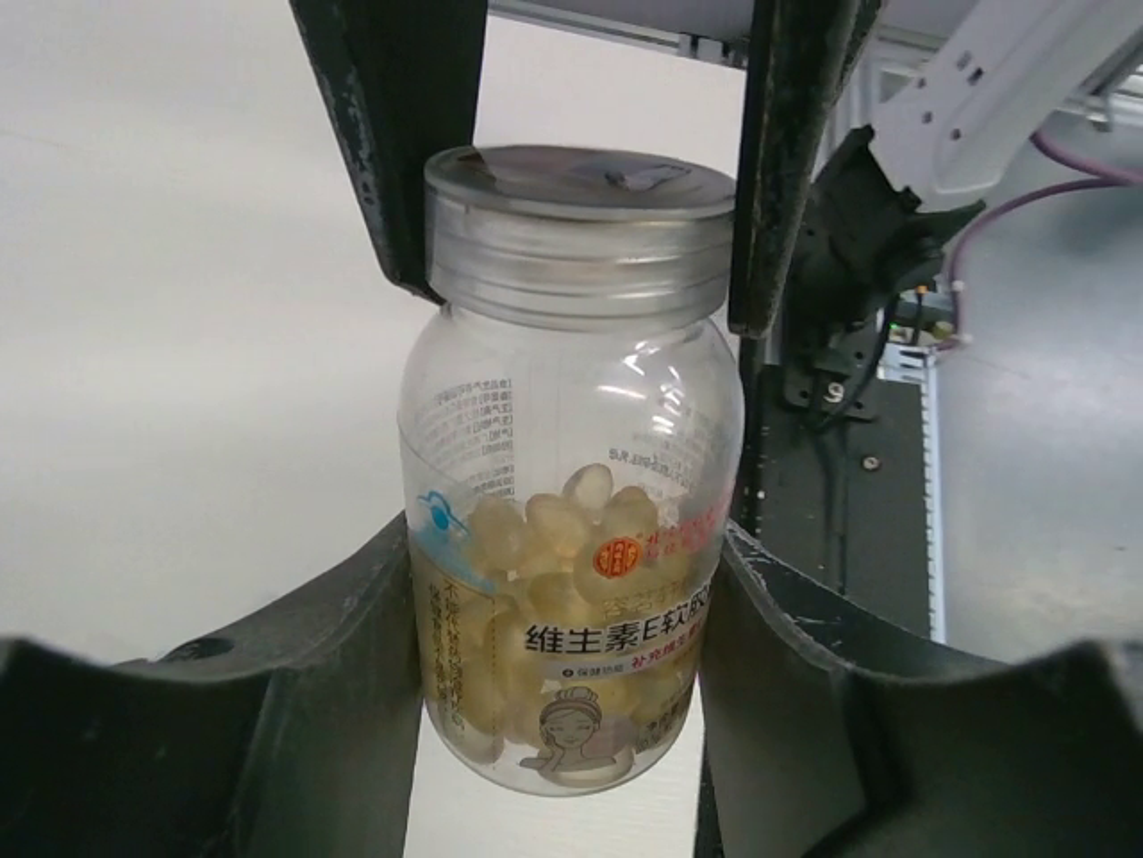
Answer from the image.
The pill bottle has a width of 1.9 inches.
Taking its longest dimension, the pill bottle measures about 4.1 inches.
